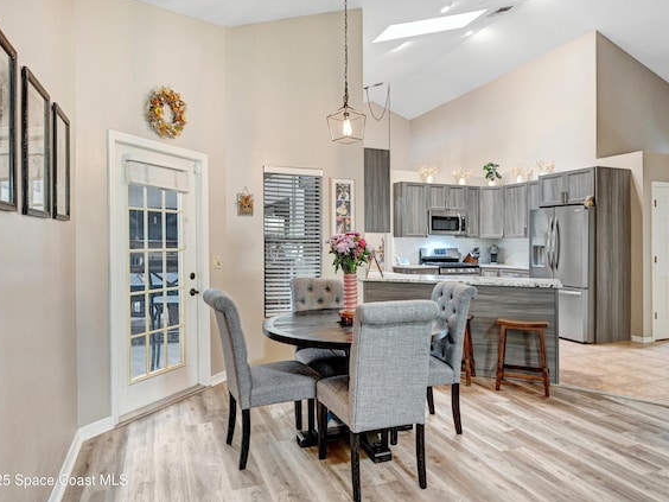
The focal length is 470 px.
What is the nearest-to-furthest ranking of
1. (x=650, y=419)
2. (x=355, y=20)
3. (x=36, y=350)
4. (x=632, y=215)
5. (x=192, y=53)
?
1. (x=36, y=350)
2. (x=650, y=419)
3. (x=192, y=53)
4. (x=355, y=20)
5. (x=632, y=215)

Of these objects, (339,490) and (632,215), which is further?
(632,215)

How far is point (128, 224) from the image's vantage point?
3.48m

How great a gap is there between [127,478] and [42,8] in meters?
2.47

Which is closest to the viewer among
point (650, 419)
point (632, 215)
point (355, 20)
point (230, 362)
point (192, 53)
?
point (230, 362)

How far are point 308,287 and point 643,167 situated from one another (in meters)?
4.82

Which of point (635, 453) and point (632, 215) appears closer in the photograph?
point (635, 453)

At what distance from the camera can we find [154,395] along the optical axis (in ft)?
12.2

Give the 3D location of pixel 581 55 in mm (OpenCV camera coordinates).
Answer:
(3484, -2757, 6519)

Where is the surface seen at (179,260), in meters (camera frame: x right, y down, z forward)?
(-1.30, 0.08, 3.99)

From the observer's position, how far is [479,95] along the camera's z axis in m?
8.46

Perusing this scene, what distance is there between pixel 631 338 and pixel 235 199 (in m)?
5.33

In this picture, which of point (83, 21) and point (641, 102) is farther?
point (641, 102)

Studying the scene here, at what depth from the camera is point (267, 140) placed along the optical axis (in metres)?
4.65

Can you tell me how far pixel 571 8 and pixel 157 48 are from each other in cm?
533

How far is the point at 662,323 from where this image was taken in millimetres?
6062

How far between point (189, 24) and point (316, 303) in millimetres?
2569

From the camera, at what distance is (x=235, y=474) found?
2628mm

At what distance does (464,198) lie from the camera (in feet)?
25.5

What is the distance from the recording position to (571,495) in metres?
2.34

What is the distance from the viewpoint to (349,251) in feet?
9.80

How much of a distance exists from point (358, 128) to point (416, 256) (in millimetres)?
3714

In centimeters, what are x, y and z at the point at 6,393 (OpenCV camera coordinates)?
(-117, 51, 172)
